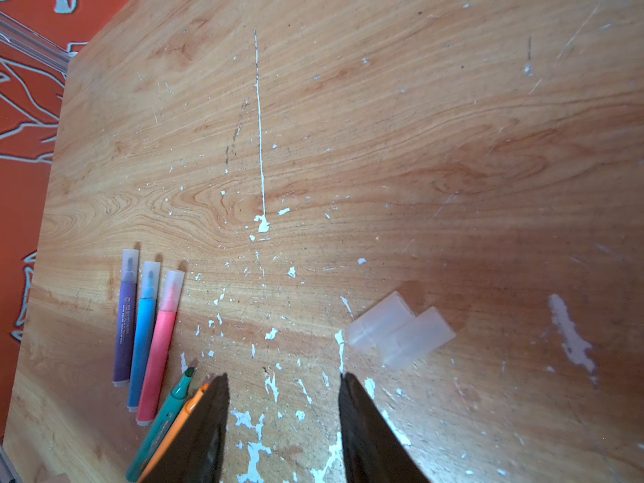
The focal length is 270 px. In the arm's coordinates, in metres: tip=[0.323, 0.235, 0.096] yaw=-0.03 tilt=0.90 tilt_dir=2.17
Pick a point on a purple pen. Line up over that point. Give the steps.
Purple pen: pixel (128, 294)
Where the gripper would land: (358, 352)
Offset right in the picture ≈ -0.254 m
Offset up in the picture ≈ 0.032 m
Picture right, in the arm's axes = (cos(yaw), sin(yaw)) = (cos(-0.03), sin(-0.03)) = (1.000, -0.030)
Picture up, in the arm's axes = (-sin(yaw), cos(yaw)) = (0.030, 1.000)
Move = offset right * picture right + offset up * picture up = -0.254 * (1.000, -0.030) + 0.032 * (0.030, 1.000) = (-0.253, 0.040) m
Target = tip + move = (0.323, 0.235) + (-0.253, 0.040) = (0.070, 0.275) m
Length of the move = sqrt((-0.253)^2 + 0.040^2) = 0.256 m
Lined up already (within 0.02 m)? 0.256 >= 0.02, so no
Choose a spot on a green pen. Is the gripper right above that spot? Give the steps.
Green pen: pixel (176, 399)
Where the gripper would land: (358, 352)
Offset right in the picture ≈ -0.157 m
Offset up in the picture ≈ -0.049 m
Picture right, in the arm's axes = (cos(yaw), sin(yaw)) = (cos(-0.03), sin(-0.03)) = (1.000, -0.030)
Picture up, in the arm's axes = (-sin(yaw), cos(yaw)) = (0.030, 1.000)
Move = offset right * picture right + offset up * picture up = -0.157 * (1.000, -0.030) + (-0.049) * (0.030, 1.000) = (-0.158, -0.044) m
Target = tip + move = (0.323, 0.235) + (-0.158, -0.044) = (0.165, 0.191) m
Length of the move = sqrt((-0.158)^2 + (-0.044)^2) = 0.164 m
Lined up (within 0.02 m)? 0.164 >= 0.02, so no
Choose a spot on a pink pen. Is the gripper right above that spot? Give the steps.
Pink pen: pixel (173, 280)
Where the gripper would land: (358, 352)
Offset right in the picture ≈ -0.173 m
Offset up in the picture ≈ 0.044 m
Picture right, in the arm's axes = (cos(yaw), sin(yaw)) = (cos(-0.03), sin(-0.03)) = (1.000, -0.030)
Picture up, in the arm's axes = (-sin(yaw), cos(yaw)) = (0.030, 1.000)
Move = offset right * picture right + offset up * picture up = -0.173 * (1.000, -0.030) + 0.044 * (0.030, 1.000) = (-0.172, 0.049) m
Target = tip + move = (0.323, 0.235) + (-0.172, 0.049) = (0.151, 0.284) m
Length of the move = sqrt((-0.172)^2 + 0.049^2) = 0.179 m
Lined up (within 0.02 m)? 0.179 >= 0.02, so no
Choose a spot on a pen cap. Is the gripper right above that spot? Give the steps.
Pen cap: pixel (152, 267)
Where the gripper would land: (358, 352)
Offset right in the picture ≈ -0.212 m
Offset up in the picture ≈ 0.058 m
Picture right, in the arm's axes = (cos(yaw), sin(yaw)) = (cos(-0.03), sin(-0.03)) = (1.000, -0.030)
Picture up, in the arm's axes = (-sin(yaw), cos(yaw)) = (0.030, 1.000)
Move = offset right * picture right + offset up * picture up = -0.212 * (1.000, -0.030) + 0.058 * (0.030, 1.000) = (-0.210, 0.064) m
Target = tip + move = (0.323, 0.235) + (-0.210, 0.064) = (0.113, 0.299) m
Length of the move = sqrt((-0.210)^2 + 0.064^2) = 0.220 m
Lined up (within 0.02 m)? 0.220 >= 0.02, so no
